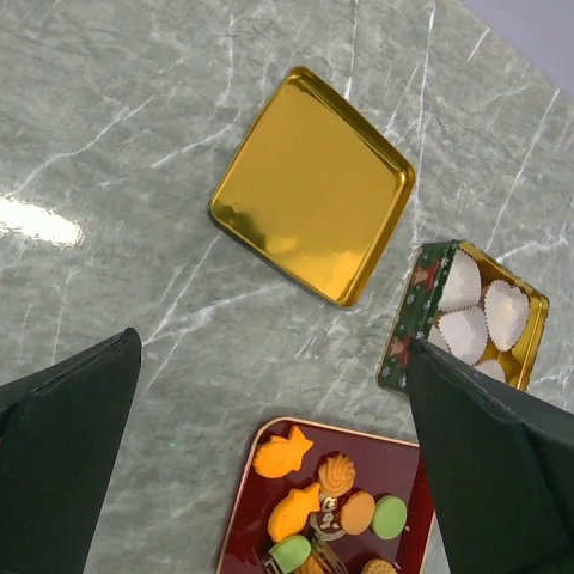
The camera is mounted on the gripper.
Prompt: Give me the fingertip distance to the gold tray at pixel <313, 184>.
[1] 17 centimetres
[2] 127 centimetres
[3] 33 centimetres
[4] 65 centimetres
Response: [3] 33 centimetres

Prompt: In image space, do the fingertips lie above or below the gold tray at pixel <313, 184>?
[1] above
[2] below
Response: [2] below

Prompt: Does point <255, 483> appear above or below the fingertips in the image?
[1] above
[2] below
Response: [2] below

